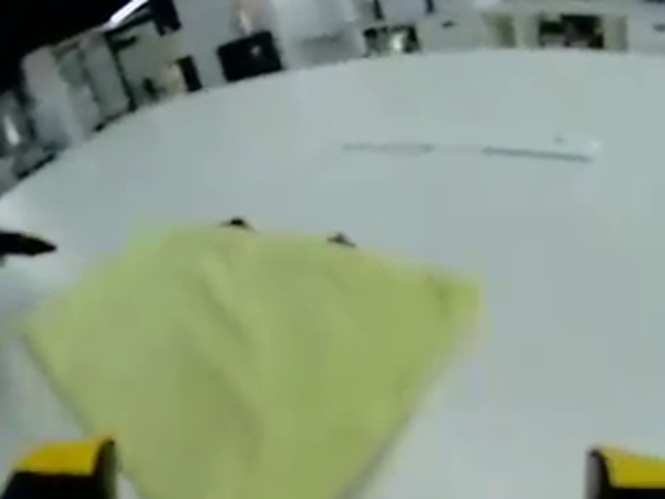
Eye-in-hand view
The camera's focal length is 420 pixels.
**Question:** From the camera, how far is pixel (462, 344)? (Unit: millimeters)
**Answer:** about 214 millimeters

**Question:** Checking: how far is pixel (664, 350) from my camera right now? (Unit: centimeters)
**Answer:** about 16.3 centimeters

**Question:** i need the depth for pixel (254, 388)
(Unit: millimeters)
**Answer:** about 221 millimeters

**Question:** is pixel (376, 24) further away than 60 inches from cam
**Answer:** yes

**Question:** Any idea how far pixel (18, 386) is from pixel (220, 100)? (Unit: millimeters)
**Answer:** about 1030 millimeters

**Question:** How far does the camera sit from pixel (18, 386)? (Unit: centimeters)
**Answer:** about 27.6 centimeters

